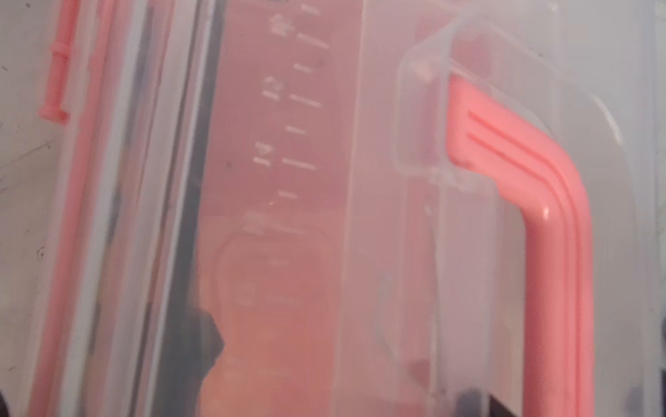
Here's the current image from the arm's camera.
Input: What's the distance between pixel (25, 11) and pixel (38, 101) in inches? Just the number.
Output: 1.3
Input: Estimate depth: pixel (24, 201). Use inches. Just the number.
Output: 5.9
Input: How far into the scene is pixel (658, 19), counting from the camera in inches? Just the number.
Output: 17.2
